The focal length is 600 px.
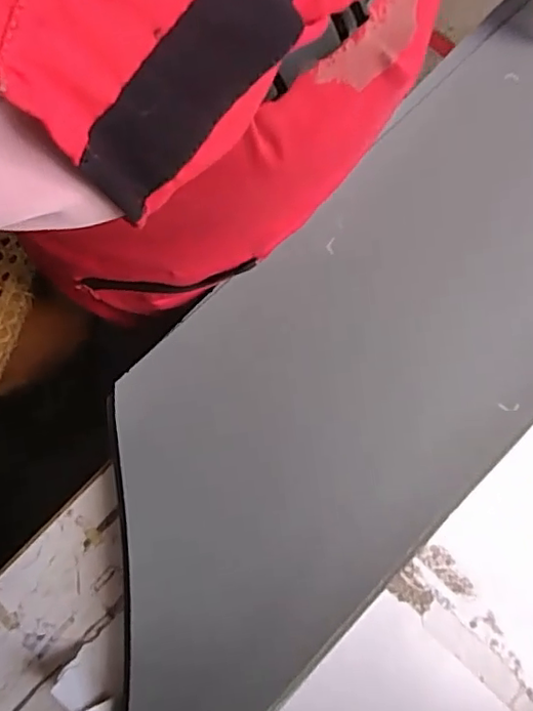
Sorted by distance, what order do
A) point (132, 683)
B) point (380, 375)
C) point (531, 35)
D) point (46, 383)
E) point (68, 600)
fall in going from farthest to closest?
point (46, 383) > point (531, 35) > point (380, 375) > point (68, 600) > point (132, 683)

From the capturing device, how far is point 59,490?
109.7 centimetres

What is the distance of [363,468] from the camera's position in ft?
1.664

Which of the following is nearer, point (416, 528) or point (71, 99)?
point (71, 99)

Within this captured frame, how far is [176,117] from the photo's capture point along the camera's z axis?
21.2 centimetres

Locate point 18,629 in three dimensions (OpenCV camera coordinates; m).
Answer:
(-0.199, 0.221, 0.458)

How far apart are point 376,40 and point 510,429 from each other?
0.334 metres

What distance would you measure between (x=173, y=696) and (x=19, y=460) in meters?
0.764

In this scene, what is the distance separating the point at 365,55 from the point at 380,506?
0.331 metres

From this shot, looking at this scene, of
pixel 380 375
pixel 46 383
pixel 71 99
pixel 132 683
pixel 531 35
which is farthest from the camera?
pixel 46 383

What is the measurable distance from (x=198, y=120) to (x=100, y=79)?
42mm

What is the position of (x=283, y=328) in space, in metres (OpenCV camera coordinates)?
(0.013, -0.023, 0.525)

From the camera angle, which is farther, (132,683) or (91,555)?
(91,555)

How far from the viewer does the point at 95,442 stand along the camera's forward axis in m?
1.163

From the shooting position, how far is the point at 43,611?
0.466m

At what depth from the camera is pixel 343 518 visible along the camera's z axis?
1.599 ft

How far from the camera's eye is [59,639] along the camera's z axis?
461 mm

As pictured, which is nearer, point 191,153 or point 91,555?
point 191,153

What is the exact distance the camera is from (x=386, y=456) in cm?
51.2

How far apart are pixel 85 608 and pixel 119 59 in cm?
42.3

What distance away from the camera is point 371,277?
54.7 centimetres

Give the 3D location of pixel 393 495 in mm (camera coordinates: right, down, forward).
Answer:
(101, 114, 499)
